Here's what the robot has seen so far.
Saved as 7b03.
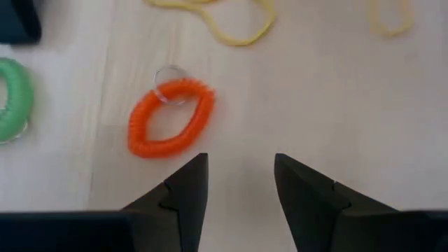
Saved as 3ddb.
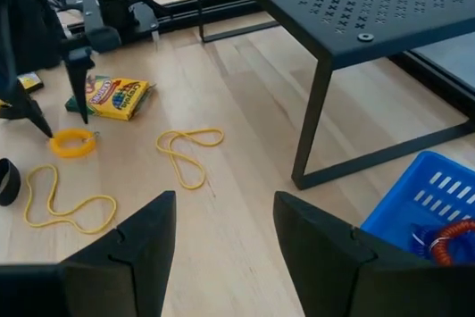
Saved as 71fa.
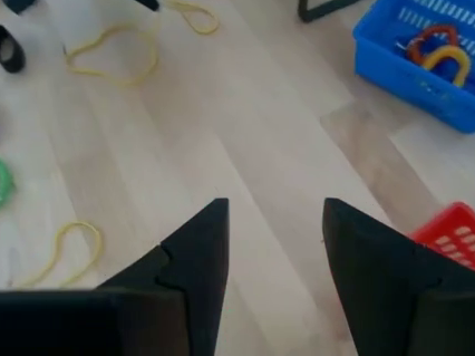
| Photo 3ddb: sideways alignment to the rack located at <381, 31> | 11 centimetres to the right |
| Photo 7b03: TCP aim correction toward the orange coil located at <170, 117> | 4 centimetres to the left and 1 centimetre up |
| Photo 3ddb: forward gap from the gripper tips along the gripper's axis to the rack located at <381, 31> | 11 centimetres |
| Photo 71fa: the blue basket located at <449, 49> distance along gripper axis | 25 centimetres |
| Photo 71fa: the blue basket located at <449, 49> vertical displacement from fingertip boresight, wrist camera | 3 centimetres up |
